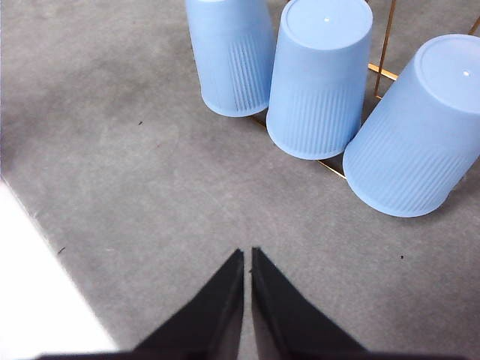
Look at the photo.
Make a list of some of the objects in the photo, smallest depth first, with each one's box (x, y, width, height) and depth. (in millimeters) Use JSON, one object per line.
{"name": "light blue cup", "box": [344, 34, 136, 183], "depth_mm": 187}
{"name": "light blue cup", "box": [267, 0, 106, 160], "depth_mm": 213}
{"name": "light blue cup", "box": [185, 0, 89, 117], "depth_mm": 256}
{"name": "gold wire rack", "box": [251, 0, 229, 179], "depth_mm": 324}

